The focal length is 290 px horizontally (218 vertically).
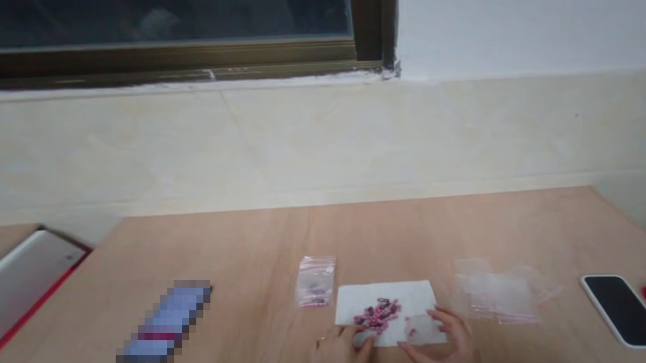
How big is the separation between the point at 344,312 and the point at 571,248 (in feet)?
1.596

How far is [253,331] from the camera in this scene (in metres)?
0.473

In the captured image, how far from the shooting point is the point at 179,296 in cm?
53.5

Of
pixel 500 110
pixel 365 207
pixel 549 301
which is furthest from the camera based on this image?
pixel 365 207

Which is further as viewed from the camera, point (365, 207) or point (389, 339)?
point (365, 207)

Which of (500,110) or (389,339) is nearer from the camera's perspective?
(389,339)

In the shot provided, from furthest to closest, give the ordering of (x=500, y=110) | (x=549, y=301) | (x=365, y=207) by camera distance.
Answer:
(x=365, y=207)
(x=500, y=110)
(x=549, y=301)

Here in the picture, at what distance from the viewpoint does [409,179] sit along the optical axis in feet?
2.162

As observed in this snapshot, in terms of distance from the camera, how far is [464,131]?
0.570 meters

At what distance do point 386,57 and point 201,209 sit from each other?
640mm

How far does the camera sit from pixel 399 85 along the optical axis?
525mm

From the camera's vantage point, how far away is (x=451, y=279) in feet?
1.550

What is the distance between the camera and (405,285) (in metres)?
0.484

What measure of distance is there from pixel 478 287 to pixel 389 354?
0.214 metres

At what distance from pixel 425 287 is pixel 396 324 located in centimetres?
10.0

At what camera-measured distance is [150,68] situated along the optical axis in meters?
0.566

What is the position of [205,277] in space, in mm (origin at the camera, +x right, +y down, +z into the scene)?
(-230, 256, 607)

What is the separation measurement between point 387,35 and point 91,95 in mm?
514

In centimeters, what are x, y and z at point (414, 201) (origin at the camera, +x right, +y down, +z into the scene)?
(23.4, 6.4, 69.7)

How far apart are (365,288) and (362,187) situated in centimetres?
30.7

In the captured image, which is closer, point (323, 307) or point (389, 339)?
point (389, 339)

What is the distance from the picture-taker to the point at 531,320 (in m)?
0.374

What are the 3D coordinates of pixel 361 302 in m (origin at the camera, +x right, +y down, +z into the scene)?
(0.068, 0.283, 0.473)
